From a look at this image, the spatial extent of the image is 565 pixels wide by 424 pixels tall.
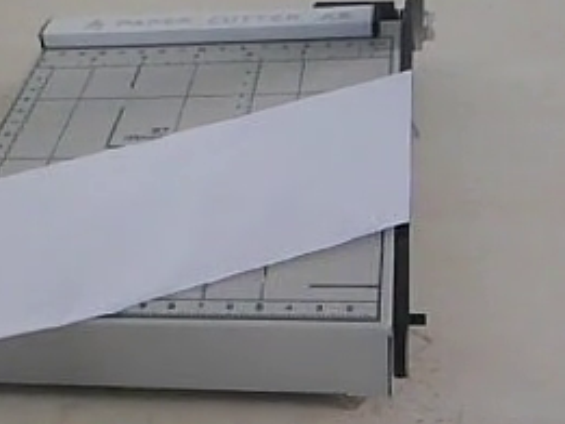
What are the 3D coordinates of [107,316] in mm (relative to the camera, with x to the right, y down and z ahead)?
(-59, 35, 356)

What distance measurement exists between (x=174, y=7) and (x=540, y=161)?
0.269 meters

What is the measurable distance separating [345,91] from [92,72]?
0.125 metres

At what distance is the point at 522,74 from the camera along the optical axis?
0.542m

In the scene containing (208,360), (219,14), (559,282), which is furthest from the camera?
(219,14)

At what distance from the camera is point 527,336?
388mm

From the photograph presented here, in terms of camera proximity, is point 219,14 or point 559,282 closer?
point 559,282

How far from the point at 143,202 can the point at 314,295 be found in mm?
88

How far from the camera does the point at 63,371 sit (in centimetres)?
36.8

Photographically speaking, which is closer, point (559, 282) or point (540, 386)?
point (540, 386)

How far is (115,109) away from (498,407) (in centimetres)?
21.7

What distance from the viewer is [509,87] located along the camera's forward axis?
53.4cm

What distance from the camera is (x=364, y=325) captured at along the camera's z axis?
343 millimetres

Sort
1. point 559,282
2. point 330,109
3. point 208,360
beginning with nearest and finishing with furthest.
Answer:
1. point 208,360
2. point 559,282
3. point 330,109

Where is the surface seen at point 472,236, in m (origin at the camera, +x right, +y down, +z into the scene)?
(0.077, 0.010, 0.438)

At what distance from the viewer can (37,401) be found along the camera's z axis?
379 mm

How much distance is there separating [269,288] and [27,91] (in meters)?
0.195

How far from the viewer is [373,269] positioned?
0.364m

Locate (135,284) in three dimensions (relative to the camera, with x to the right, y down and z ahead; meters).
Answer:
(-0.051, 0.025, 0.367)

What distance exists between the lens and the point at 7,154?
1.483ft

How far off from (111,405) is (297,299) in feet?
0.260

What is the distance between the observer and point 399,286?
358 millimetres
